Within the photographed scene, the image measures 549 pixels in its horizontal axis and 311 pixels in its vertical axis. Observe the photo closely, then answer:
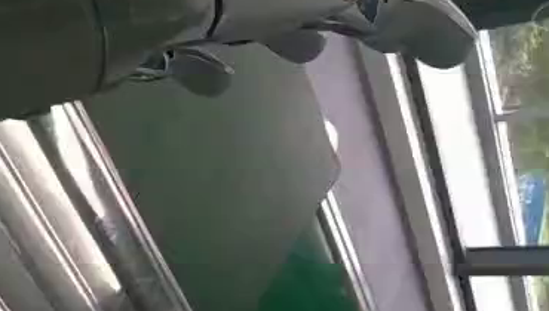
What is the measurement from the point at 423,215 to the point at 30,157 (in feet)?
8.131

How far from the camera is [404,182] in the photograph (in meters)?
2.602

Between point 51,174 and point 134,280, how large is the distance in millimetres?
75

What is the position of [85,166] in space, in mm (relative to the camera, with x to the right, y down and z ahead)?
(-96, 6, 330)

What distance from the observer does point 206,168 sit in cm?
53.9

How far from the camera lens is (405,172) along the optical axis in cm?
258.4

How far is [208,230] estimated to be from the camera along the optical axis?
53.0 cm

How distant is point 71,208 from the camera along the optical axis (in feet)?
1.073

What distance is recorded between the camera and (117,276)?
1.130 feet

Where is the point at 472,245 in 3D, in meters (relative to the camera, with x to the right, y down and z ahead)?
(0.903, 0.409, 2.831)

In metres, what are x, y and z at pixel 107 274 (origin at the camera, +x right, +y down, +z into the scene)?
(-0.089, 0.064, 0.340)

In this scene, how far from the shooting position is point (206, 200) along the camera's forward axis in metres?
0.533

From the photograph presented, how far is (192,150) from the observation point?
1.721 ft

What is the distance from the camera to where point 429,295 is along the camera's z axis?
2865 mm
